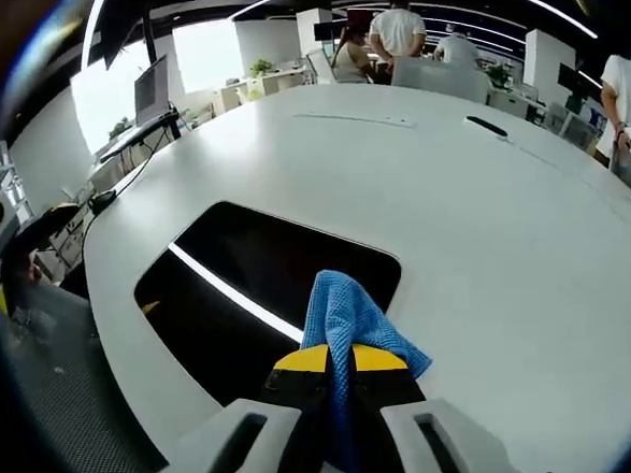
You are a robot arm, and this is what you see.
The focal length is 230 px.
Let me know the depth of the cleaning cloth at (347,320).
about 4.3in
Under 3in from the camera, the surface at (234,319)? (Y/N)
N
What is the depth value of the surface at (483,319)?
about 4.6in
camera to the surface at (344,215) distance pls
about 8.4in
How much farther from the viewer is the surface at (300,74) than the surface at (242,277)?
about 132.3in
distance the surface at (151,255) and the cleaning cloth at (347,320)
about 9.7in
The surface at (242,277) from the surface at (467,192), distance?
about 10.0in
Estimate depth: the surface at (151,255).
about 8.7in
